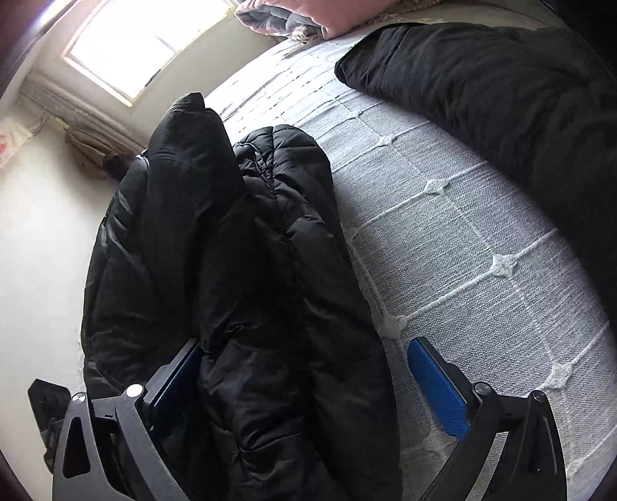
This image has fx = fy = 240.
Does the spot at pixel (356,140) appear closer to the camera than the spot at pixel (400,365) in this picture?
=> nope
Along the viewing direction, how far away is the spot at pixel (408,387)? No need to be exact.
=> Maybe 11 centimetres.
How far away from the viewer does the spot at pixel (358,121) sit? No need to be exact.
=> Somewhere near 22 centimetres.
